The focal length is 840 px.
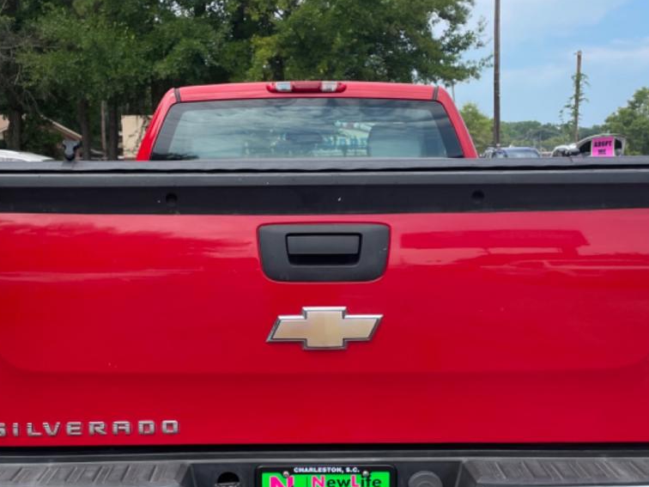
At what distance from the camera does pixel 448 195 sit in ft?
7.24

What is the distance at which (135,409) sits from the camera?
221 centimetres

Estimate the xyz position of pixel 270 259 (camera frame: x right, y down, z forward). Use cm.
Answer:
(-14, 4, 217)

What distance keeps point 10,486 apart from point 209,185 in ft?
3.04

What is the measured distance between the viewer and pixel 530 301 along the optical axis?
86.2 inches

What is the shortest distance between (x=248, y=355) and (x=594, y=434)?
0.96m

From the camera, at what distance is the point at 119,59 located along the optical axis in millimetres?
24473

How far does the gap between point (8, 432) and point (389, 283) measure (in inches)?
43.1

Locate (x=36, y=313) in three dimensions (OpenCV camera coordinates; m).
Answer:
(-0.75, 0.18, 2.15)

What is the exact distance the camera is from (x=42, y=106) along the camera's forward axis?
34421 mm

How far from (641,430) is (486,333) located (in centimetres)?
52

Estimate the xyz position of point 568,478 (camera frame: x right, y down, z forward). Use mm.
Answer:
(631, 608, 2150)

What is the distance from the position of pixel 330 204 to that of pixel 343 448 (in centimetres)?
67

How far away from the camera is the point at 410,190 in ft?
7.25

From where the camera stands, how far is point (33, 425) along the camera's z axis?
7.24ft

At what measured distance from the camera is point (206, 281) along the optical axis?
2.15 metres

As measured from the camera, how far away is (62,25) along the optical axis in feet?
85.3

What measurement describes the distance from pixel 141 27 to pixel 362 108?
2262 cm
